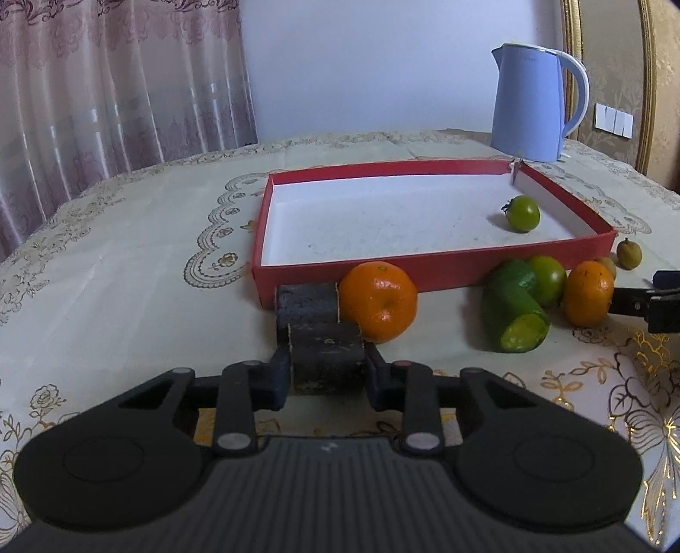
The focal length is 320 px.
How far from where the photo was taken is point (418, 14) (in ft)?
2.719

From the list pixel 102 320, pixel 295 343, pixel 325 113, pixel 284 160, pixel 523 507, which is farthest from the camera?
pixel 325 113

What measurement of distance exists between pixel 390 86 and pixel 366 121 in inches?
6.70

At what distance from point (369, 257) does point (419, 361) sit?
105 millimetres

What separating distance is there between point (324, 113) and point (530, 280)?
1174 mm

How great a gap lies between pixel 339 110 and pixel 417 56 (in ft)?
1.212

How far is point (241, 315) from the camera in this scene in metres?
0.203

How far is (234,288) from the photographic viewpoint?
22.7 cm

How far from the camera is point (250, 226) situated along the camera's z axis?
30.6 cm

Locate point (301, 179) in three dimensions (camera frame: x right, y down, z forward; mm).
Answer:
(-41, -106, 339)

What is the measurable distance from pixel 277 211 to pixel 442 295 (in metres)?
0.195

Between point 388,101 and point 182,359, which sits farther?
point 388,101

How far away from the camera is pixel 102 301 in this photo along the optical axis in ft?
0.715

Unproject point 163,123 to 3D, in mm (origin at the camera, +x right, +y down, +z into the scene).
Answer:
(-542, -471, 802)

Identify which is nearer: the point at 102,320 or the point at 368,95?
the point at 102,320

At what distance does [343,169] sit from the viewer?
341 millimetres

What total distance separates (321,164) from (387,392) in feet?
1.388

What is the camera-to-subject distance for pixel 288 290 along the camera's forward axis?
17.0 centimetres

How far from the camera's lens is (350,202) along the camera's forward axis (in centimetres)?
33.1

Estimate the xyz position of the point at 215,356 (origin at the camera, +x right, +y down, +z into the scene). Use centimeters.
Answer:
(-7.2, 4.7, 17.4)

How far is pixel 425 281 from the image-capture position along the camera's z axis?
0.205m

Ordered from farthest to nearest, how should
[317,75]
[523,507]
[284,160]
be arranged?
1. [317,75]
2. [284,160]
3. [523,507]

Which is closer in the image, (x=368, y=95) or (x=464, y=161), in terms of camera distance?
(x=464, y=161)
